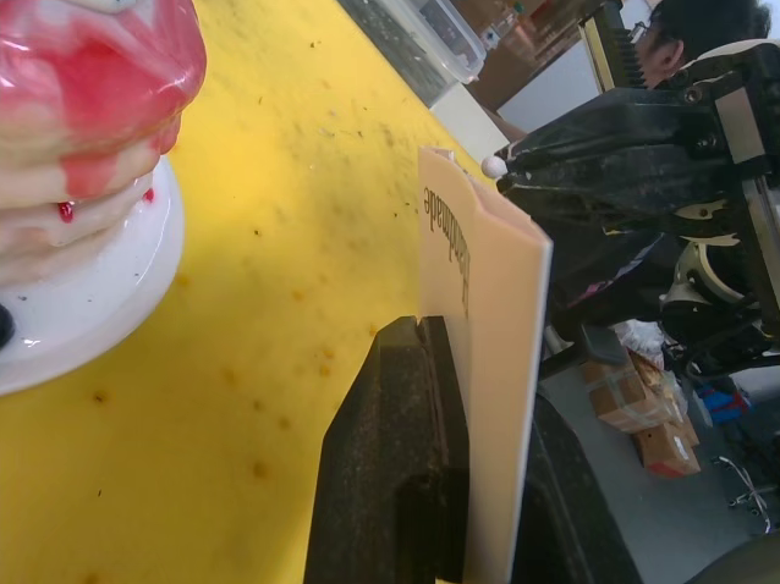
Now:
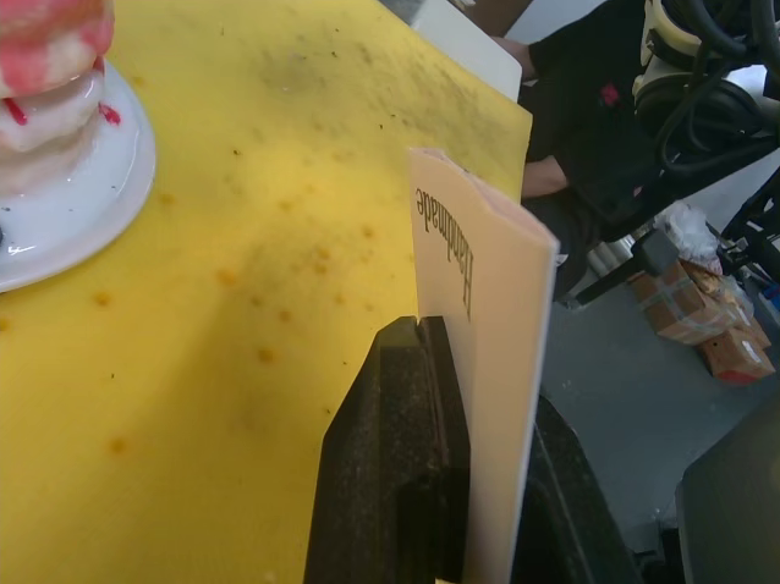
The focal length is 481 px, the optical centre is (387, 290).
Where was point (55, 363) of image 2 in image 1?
[41, 476]
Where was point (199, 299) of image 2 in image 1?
[202, 402]
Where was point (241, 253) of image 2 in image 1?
[249, 349]
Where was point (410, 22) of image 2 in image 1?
[429, 105]
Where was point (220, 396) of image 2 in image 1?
[209, 519]
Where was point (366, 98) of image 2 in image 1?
[384, 182]
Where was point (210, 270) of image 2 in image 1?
[217, 368]
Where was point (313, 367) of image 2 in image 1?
[305, 485]
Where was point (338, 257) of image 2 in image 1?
[341, 357]
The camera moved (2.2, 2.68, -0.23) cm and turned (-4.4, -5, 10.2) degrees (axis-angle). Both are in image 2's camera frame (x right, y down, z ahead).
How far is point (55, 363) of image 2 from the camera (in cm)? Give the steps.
Same point in image 1: (41, 476)
Lens distortion: small
Corrected for the turn = (41, 476) rotated by (4.4, 5, -10.2) degrees = (141, 476)
Shift in y = 476 - 363 = 113 px
Pixels from centre = 476 - 290 = 186 px
Depth = (focal length × move down - pixels from centre × move ahead) / shift = (481 × 2.68 - 186 × (-0.23)) / 113 = (1289.08 - (-42.78)) / 113 = 1331.86 / 113 = 11.8 cm
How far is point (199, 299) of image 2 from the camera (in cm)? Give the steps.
Same point in image 1: (202, 402)
Lens distortion: small
Corrected for the turn = (202, 402) rotated by (4.4, 5, -10.2) degrees = (269, 387)
Shift in y = 387 - 299 = 88 px
Pixels from centre = 387 - 290 = 97 px
Depth = (focal length × move down - pixels from centre × move ahead) / shift = (481 × 2.68 - 97 × (-0.23)) / 88 = (1289.08 - (-22.31)) / 88 = 1311.39 / 88 = 14.9 cm
